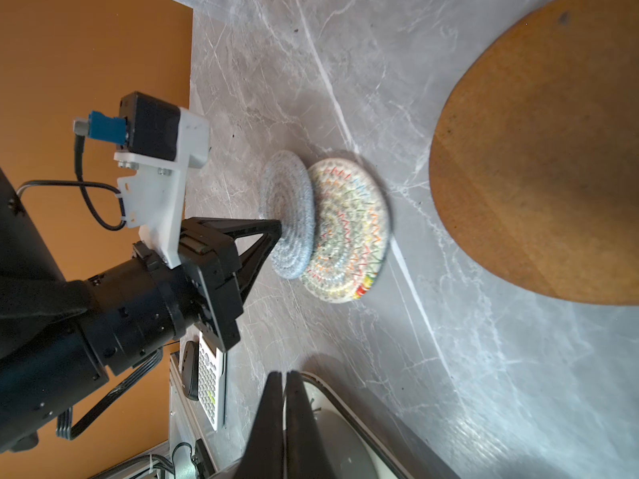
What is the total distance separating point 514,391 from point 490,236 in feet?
0.234

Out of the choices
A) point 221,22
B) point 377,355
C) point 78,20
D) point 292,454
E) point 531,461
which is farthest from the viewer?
point 78,20

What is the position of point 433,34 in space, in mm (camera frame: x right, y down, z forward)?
(62, -107, 154)

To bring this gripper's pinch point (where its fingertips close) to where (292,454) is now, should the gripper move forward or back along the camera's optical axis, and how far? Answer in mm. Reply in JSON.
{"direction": "back", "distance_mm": 33}

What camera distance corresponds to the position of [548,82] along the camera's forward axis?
0.382ft

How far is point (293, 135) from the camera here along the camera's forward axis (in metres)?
0.245

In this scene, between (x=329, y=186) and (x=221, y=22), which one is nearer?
(x=329, y=186)

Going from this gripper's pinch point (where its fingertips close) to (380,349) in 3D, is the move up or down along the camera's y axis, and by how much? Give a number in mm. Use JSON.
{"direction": "down", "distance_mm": 23}

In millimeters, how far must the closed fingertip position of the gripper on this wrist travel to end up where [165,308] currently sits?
100

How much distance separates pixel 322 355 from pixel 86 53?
533 millimetres

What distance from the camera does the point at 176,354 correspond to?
64.3 centimetres

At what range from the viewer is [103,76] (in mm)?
391

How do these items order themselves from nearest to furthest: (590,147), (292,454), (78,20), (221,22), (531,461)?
(292,454) < (590,147) < (531,461) < (221,22) < (78,20)

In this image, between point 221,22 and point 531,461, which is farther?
point 221,22

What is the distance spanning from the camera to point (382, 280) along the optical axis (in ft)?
0.619

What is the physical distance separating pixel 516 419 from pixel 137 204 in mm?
222

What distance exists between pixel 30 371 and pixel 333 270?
17.9 cm

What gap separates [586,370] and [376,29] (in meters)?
0.199

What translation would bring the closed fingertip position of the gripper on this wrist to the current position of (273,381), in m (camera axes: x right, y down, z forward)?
(-0.003, -0.005, -0.008)

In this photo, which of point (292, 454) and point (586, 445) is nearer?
point (292, 454)

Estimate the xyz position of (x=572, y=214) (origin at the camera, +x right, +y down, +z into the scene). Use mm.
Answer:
(95, -9, 114)

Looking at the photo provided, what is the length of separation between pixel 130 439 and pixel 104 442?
5.9 centimetres

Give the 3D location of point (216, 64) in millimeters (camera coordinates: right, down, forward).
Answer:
(-144, -226, 351)

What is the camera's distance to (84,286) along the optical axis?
0.131 metres

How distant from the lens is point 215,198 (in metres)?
0.381

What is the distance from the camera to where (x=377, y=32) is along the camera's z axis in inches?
6.99

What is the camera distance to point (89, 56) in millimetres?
375
